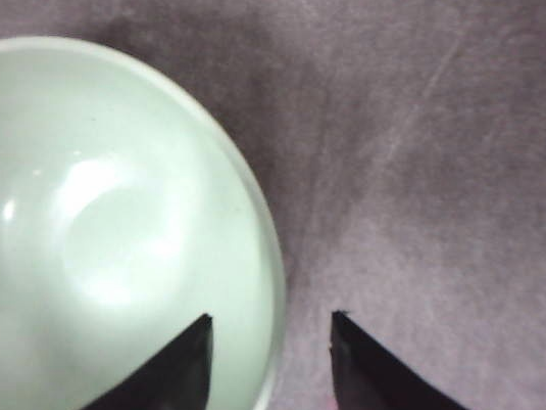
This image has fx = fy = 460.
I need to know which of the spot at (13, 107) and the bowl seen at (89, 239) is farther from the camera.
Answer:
bowl seen at (89, 239)
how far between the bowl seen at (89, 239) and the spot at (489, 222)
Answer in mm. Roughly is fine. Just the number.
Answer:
148
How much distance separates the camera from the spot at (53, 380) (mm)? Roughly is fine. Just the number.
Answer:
175
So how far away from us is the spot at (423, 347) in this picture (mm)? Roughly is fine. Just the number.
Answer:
164
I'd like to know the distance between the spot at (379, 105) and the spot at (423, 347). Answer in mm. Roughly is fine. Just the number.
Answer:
87
